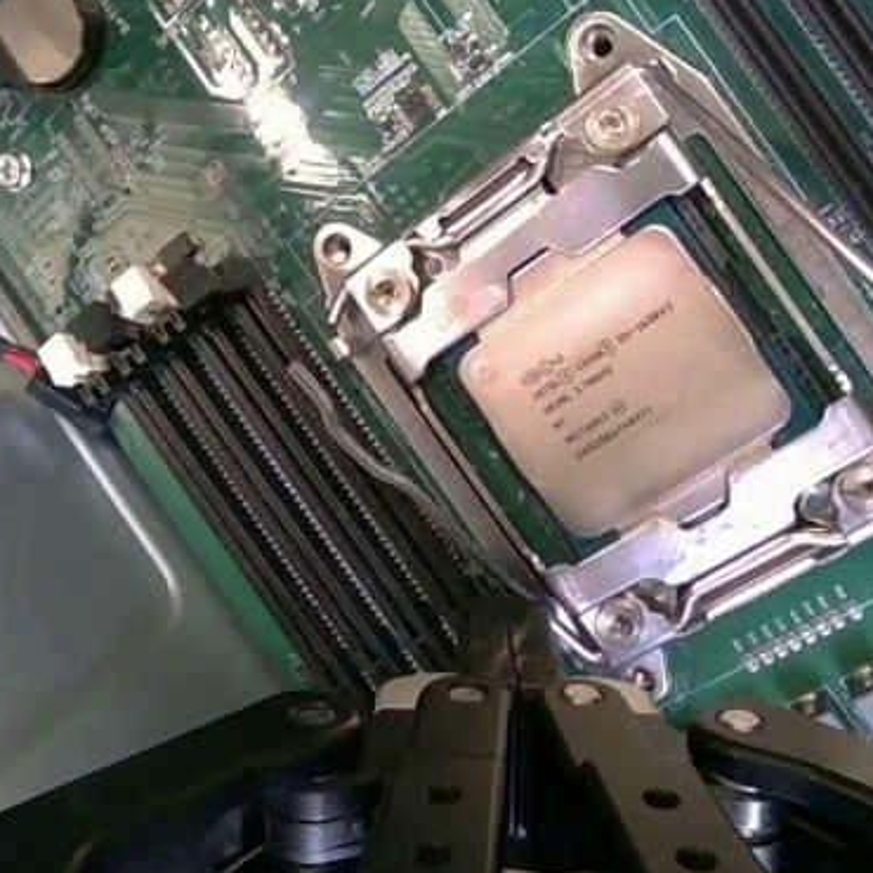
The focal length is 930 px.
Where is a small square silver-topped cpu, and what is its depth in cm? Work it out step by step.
Location: (616, 381)
Edge pixels: (505, 449), (725, 303)
Apparent size = √((725 − 505)² + (449 − 303)²) = 264 px
Actual size ≈ 4.3 cm
Depth = focal length × actual size ÷ apparent size = 930 × 4.3 ÷ 264 = 15.1 cm
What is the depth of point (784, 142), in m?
0.142
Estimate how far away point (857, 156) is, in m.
0.138
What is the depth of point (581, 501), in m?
0.155
